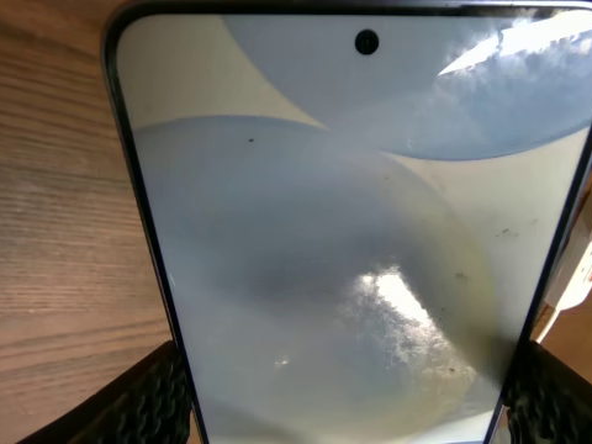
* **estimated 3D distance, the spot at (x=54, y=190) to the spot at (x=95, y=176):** 0.8 inches
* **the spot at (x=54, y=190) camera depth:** 8.4 inches
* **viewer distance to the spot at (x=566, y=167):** 2.5 inches
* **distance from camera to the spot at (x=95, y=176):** 8.6 inches
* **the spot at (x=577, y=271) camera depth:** 16.2 inches
